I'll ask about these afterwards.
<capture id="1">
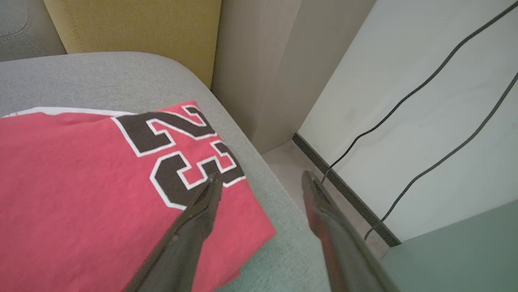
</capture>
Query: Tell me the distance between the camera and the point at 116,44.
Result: 34.3 cm
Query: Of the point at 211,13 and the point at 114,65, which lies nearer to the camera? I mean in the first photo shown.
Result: the point at 114,65
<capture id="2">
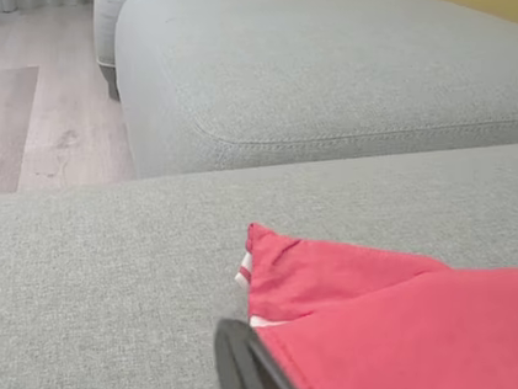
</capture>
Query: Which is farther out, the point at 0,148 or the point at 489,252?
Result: the point at 0,148
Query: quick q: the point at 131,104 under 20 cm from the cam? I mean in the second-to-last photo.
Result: no
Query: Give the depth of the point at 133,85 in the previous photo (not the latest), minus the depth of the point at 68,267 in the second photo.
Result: -6.4 cm
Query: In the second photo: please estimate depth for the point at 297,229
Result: 36.8 cm
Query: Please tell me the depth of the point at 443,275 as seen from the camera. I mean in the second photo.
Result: 26.4 cm
